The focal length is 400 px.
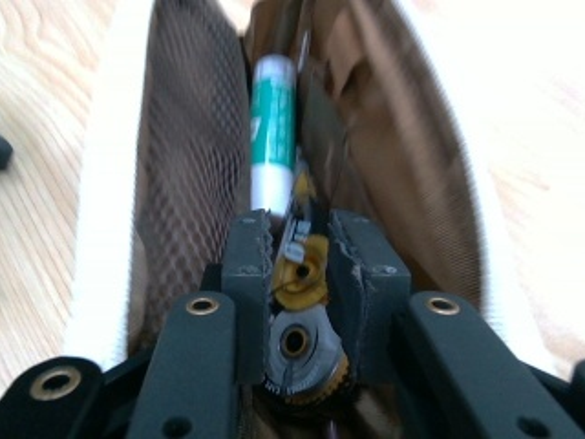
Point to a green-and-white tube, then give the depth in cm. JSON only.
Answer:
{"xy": [273, 128], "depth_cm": 18.2}

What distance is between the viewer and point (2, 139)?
0.21 metres

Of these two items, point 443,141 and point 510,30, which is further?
point 510,30

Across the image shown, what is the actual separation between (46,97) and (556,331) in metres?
0.31

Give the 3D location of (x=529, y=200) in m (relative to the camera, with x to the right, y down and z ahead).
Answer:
(0.122, -0.010, 0.213)

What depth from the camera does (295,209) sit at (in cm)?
17.6

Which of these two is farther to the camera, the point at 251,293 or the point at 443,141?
the point at 443,141

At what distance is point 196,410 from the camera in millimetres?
48

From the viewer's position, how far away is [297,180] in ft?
0.61

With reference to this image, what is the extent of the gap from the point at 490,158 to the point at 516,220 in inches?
1.58

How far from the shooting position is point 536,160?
0.744 feet

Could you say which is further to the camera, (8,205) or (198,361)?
(8,205)

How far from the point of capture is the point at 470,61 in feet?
0.89

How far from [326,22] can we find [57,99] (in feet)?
0.64

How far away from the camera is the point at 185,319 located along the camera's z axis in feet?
0.22

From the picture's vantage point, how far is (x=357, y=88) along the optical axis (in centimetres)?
13.6

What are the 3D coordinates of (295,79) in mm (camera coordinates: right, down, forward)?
(1, -70, 198)

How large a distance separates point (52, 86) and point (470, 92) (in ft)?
0.90
